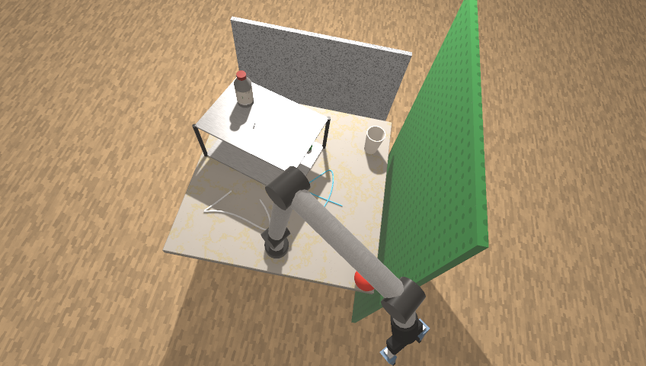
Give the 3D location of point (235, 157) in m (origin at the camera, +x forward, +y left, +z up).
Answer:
(1.297, 0.329, 0.095)

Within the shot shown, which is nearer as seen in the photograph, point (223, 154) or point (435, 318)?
point (223, 154)

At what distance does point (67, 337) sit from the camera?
5.415ft

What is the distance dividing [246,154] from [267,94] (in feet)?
0.785

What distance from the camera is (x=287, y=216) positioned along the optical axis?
2.632ft

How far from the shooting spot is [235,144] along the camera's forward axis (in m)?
1.117

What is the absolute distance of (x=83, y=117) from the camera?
221.0 centimetres

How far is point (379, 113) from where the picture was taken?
167.5cm

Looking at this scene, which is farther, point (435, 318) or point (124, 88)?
point (124, 88)

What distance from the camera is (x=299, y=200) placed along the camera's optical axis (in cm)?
65.8

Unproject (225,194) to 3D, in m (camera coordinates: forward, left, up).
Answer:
(1.227, 0.343, -0.042)

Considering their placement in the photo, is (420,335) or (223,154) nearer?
(420,335)

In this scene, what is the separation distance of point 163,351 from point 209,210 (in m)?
0.927

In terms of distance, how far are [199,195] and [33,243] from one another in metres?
1.279

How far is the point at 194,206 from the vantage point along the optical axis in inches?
47.42

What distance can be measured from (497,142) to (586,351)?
1316mm

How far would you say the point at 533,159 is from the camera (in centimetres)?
237.1
